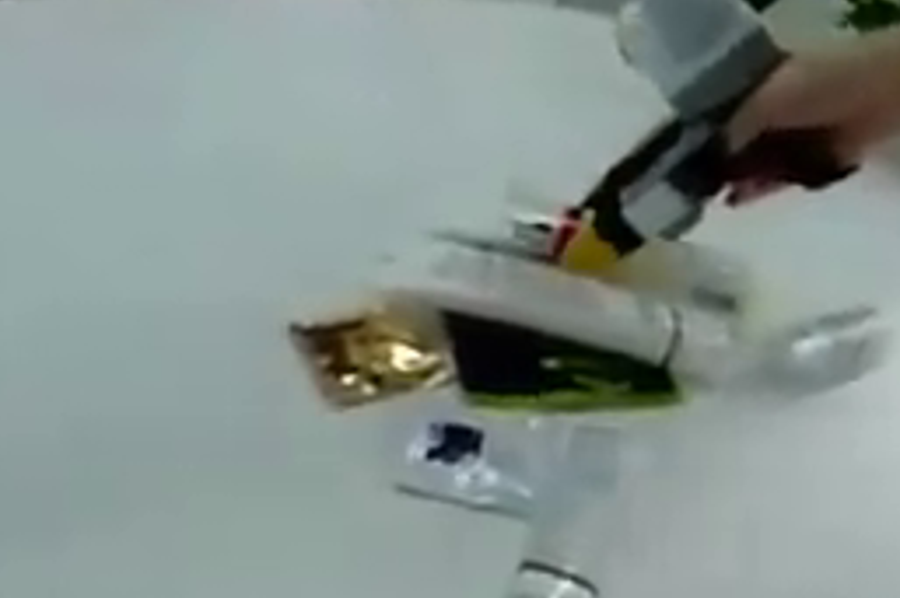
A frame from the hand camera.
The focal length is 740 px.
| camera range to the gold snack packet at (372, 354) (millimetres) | 355 |
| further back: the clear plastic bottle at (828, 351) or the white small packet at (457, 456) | clear plastic bottle |
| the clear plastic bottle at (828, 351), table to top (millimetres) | 29 |
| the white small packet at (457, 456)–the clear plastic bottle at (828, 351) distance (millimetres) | 243 |
